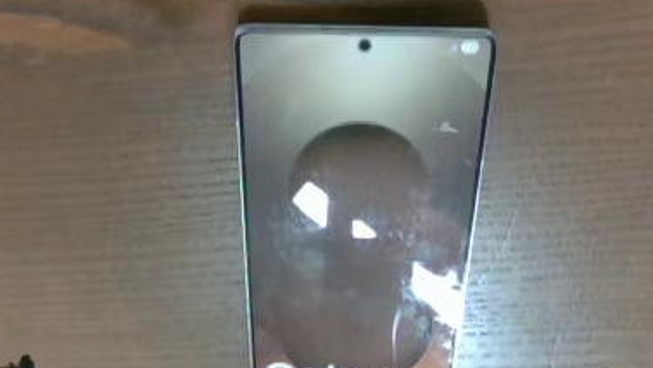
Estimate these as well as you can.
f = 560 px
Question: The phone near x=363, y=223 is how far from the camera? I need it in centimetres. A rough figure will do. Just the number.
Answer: 19

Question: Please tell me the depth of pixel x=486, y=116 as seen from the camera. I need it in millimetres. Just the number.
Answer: 170

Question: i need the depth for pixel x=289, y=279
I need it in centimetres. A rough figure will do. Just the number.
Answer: 19

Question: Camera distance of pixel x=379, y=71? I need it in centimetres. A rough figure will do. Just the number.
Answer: 17

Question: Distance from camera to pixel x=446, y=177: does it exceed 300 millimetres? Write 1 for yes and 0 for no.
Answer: 0

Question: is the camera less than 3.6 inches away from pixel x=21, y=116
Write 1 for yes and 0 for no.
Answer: 0

